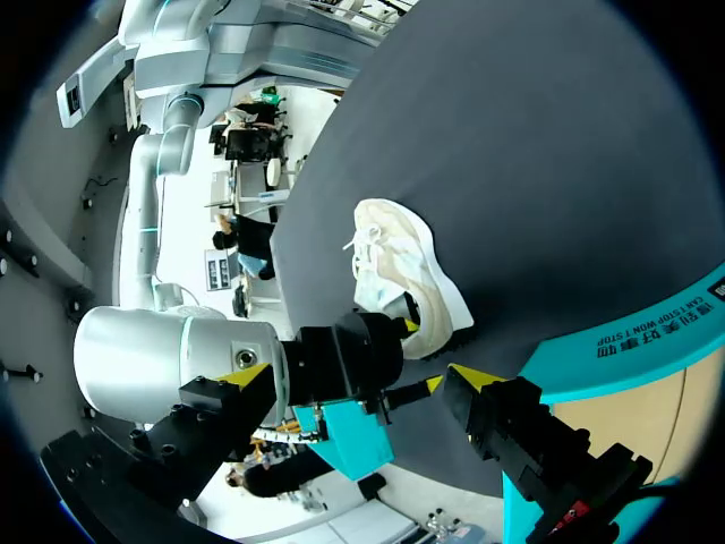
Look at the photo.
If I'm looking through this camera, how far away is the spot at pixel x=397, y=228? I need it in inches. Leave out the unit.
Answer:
13.6
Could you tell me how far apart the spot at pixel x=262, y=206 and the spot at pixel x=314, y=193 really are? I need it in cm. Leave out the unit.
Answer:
308.6
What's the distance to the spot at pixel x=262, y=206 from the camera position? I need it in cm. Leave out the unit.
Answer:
333.7
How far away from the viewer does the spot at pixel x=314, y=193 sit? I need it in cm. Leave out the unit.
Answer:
69.2
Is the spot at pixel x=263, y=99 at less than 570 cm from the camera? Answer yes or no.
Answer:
Yes
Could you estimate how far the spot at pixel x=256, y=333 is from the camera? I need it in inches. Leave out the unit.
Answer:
6.7
